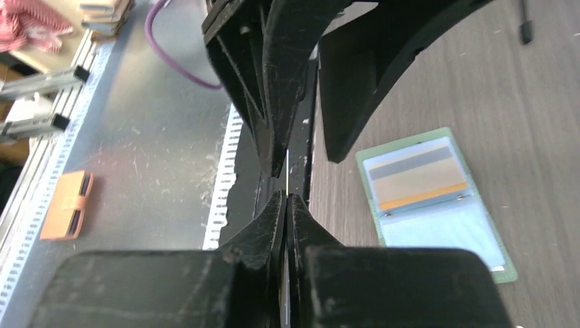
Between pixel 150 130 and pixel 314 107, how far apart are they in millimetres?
281

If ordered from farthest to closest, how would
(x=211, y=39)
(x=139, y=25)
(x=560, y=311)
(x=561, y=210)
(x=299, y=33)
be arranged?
(x=139, y=25) > (x=561, y=210) > (x=560, y=311) > (x=211, y=39) > (x=299, y=33)

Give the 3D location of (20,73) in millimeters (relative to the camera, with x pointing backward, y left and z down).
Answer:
(-1966, 1821, -615)

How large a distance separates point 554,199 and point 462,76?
158 millimetres

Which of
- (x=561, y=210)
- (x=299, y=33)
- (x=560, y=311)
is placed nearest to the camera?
(x=299, y=33)

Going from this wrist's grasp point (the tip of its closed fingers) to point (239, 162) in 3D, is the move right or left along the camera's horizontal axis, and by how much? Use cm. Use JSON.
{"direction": "left", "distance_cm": 6.7}

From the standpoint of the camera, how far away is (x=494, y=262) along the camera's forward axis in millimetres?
257

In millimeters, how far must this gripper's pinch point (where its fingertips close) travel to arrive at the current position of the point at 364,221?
191

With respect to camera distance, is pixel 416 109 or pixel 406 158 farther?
pixel 416 109

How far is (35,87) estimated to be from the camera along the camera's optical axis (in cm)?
64.9

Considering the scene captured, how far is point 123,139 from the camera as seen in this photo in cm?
50.3

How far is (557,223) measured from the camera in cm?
25.8

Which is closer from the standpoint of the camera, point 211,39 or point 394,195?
point 211,39

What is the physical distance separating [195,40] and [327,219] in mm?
415

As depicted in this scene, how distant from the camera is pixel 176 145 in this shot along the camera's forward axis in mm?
453

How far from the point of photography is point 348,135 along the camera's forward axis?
0.165 meters

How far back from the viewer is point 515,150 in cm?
29.2

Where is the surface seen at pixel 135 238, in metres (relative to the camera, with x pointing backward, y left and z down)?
(-0.413, 0.220, 0.103)

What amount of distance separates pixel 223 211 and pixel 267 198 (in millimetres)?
63

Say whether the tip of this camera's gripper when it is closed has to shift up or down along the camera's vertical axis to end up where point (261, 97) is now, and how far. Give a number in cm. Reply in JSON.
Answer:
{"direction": "up", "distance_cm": 5.0}

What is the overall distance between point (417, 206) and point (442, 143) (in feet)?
0.245

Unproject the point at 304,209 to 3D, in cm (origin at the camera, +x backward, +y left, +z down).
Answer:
(-11.4, -0.5, 1.7)

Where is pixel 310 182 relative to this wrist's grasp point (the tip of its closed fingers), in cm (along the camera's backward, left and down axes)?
(-20.8, -2.5, 0.5)

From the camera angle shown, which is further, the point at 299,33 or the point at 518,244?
the point at 518,244

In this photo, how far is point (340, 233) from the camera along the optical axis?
321mm

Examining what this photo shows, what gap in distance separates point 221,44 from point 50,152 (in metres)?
0.609

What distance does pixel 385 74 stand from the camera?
0.135 meters
